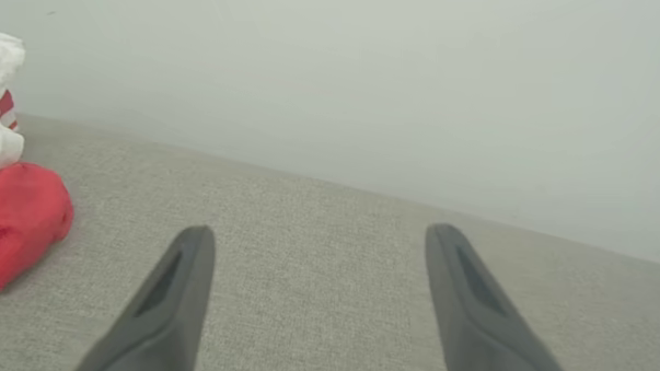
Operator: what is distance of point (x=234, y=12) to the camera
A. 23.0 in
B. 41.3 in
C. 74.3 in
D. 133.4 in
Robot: A
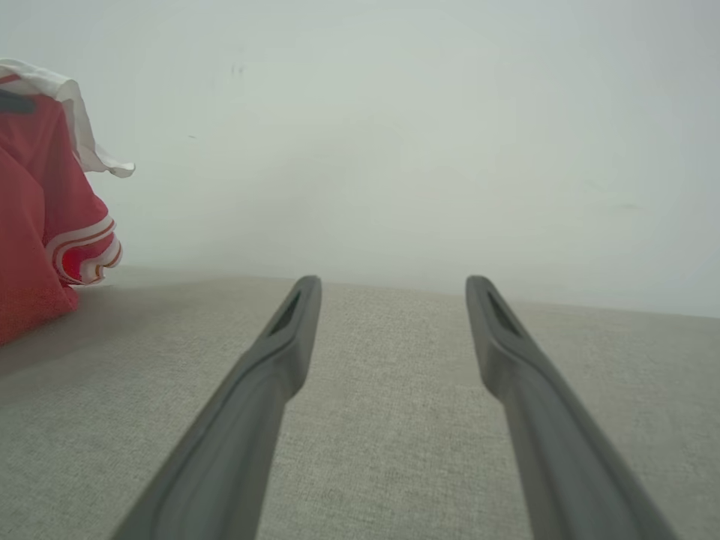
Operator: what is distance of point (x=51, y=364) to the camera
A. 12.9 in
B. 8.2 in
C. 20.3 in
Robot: A
